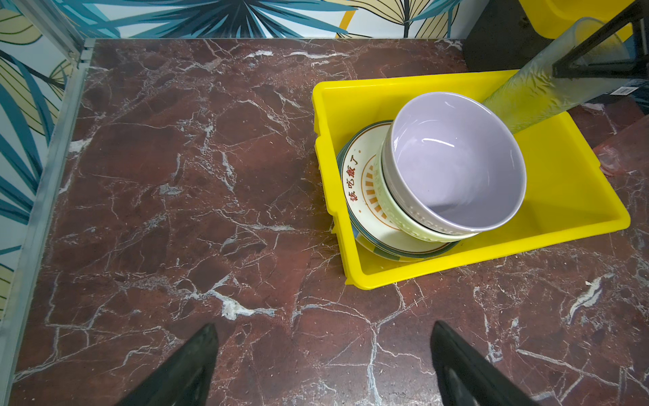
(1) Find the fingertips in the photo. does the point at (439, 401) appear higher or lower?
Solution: lower
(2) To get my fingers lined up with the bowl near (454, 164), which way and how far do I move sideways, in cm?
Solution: right 17.4
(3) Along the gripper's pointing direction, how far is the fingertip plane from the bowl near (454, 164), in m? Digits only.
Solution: 0.225
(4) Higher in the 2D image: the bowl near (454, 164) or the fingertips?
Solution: the bowl near (454, 164)
